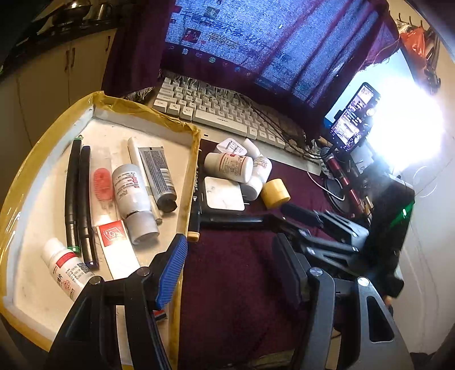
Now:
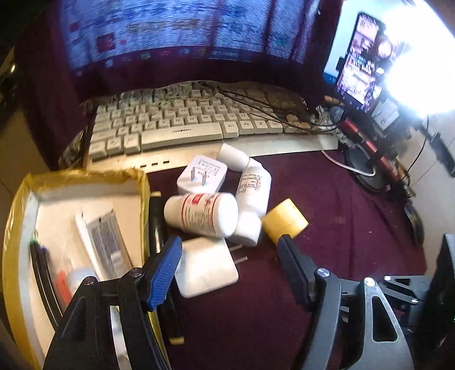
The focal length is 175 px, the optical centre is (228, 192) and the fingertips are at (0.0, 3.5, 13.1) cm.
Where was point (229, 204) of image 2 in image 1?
[251, 164]
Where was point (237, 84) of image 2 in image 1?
[263, 107]
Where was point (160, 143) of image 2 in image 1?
[206, 121]
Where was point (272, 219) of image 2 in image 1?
[269, 185]
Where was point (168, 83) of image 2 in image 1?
[221, 86]
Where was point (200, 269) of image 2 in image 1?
[223, 196]
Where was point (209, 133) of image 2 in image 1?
[238, 129]
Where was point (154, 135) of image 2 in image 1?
[203, 115]
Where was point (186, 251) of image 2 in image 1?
[216, 183]
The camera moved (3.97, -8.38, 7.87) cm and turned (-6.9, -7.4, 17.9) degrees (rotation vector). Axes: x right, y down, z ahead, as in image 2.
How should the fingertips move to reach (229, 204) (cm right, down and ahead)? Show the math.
In image 1: (251, 164)
Lens distortion: small
Without the rotation = (251, 164) rotated by (6.9, 7.4, -17.9) degrees = (261, 132)
Shift in y = 132 − 204 = -72 px
Pixels from centre = 132 − 192 = -60 px
Depth = (focal length × move down − pixels from centre × move ahead) / shift = (175 × (-8.38) − (-60) × 7.87) / (-72) = (-1466.5 − (-472.2)) / (-72) = -994.3 / (-72) = 13.8 cm
Right of the camera = (x − centre x) × depth / focal length = (229 − 228) × 13.8 / 175 = 0.1 cm
Down from the camera = (y − centre y) × depth / focal length = (204 − 192) × 13.8 / 175 = 0.9 cm
From the fingertips = (right, down, depth) − fingertips = (0.1, 0.9, 13.8) − (0.0, 3.5, 13.1) = (0.1, -2.6, 0.7) cm
Would the fingertips close on that exact spot? no
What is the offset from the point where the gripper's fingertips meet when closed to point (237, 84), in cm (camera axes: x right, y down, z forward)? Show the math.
In image 1: (263, 107)
Lens distortion: too large to triangulate
Estimated depth ≈ 25.7 cm
Right of the camera ≈ 1.5 cm
Down from the camera ≈ -18.3 cm
From the fingertips = (right, down, depth) − fingertips = (1.5, -18.3, 25.7) − (0.0, 3.5, 13.1) = (1.5, -21.8, 12.6) cm
Would the fingertips close on that exact spot? no
